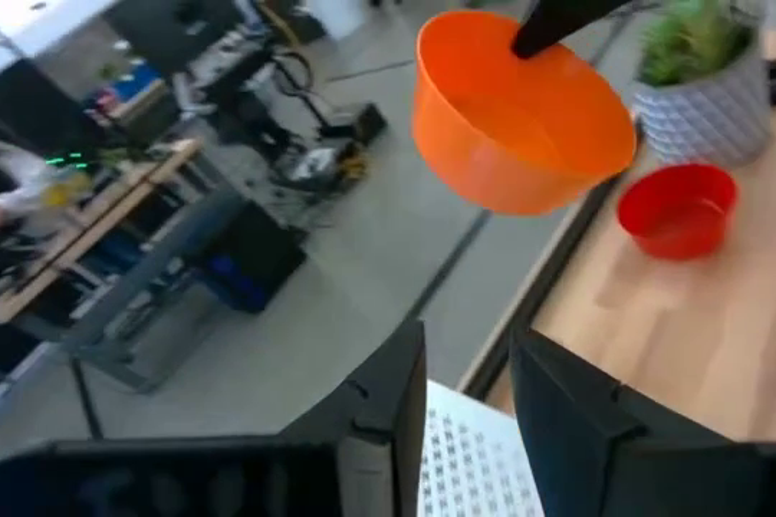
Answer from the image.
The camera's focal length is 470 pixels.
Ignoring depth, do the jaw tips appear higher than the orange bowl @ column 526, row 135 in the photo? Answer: No.
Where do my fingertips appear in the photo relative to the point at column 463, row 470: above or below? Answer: Above.
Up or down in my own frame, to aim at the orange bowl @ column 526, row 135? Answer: up
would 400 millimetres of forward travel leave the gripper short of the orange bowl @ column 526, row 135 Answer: No.
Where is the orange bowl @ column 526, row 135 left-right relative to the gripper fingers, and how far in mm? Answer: right by 46
